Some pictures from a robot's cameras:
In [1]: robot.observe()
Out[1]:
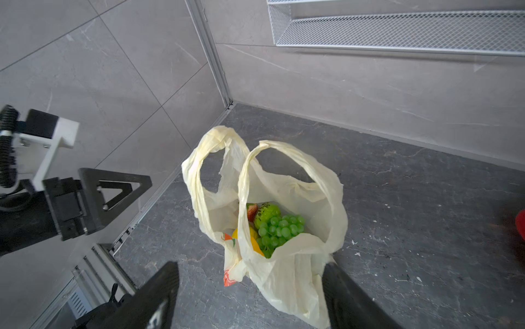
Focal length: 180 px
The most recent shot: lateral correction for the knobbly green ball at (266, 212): right
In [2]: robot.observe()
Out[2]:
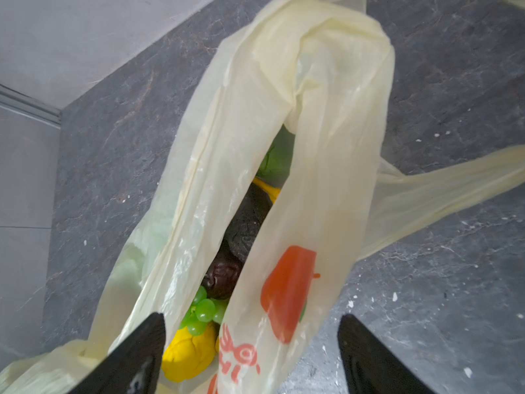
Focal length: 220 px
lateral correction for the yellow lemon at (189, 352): left
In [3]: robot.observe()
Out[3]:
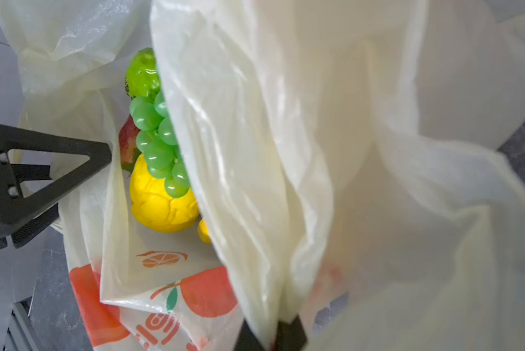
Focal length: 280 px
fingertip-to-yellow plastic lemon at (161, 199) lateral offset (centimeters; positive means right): -7.9
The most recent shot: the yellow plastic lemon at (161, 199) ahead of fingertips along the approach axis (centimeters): 10.7
